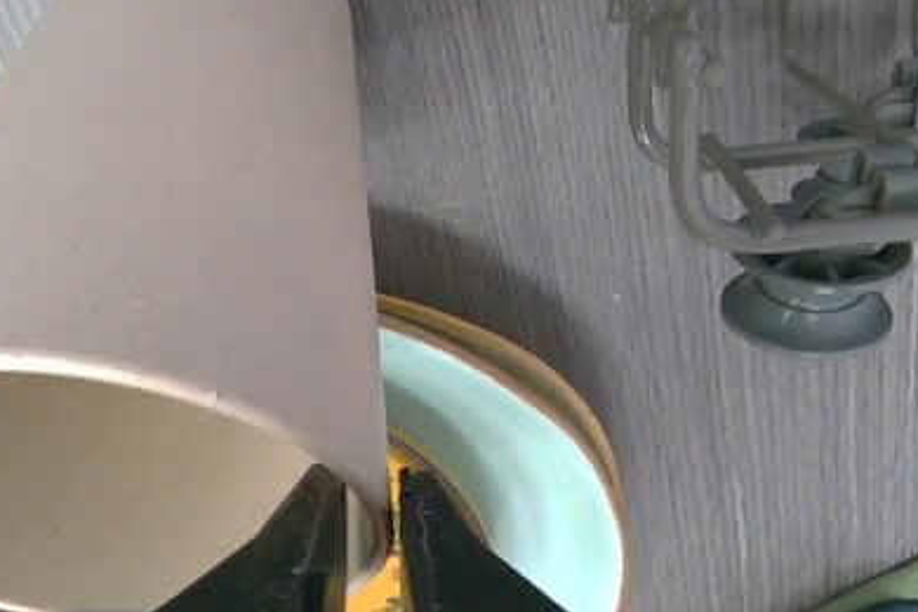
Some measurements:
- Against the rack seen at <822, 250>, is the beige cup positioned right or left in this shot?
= left
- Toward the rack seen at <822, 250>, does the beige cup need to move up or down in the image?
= up
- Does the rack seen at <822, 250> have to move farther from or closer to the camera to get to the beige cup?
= closer
